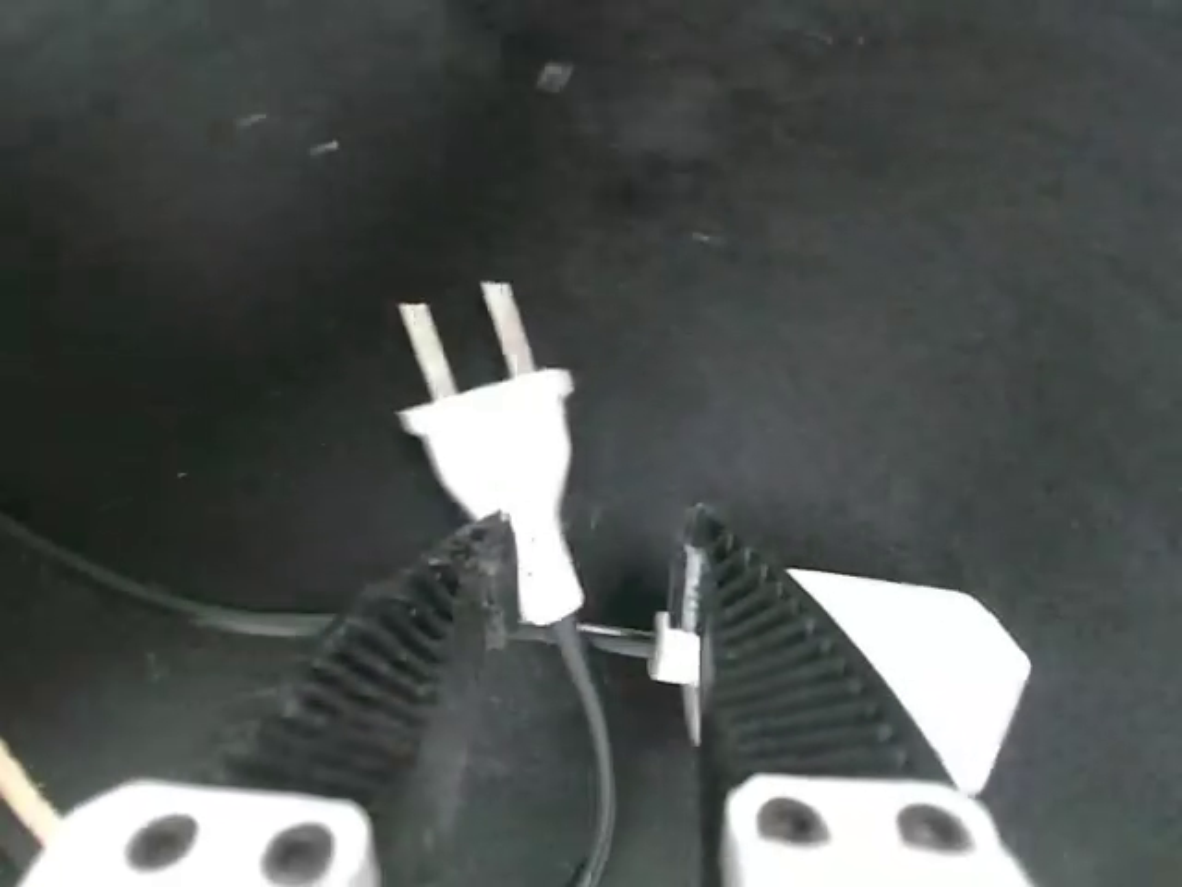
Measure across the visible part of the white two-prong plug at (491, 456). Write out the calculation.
Physical size ≈ 2.3 cm
Edge pixels: (444, 486), (563, 412)
Size in pixels = √((563 - 444)² + (486 - 412)²) = 140 px
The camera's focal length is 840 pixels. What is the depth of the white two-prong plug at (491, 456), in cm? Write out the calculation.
Depth = focal length · physical size / size in pixels = 840 · 2.3 / 140 = 13.8 cm
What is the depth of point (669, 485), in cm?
14.4
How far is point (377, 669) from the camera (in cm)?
9.7
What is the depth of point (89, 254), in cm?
12.9
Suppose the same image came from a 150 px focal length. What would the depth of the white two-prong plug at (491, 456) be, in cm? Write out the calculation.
Depth = focal length · physical size / size in pixels = 150 · 2.3 / 140 = 2.5 cm
